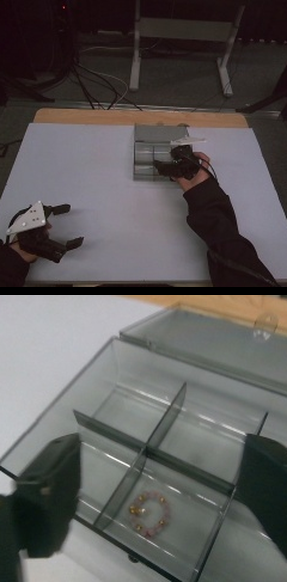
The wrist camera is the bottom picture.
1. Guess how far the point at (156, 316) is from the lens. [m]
roughly 0.274 m
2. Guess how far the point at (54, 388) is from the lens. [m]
roughly 0.230 m
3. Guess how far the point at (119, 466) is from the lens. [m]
roughly 0.183 m
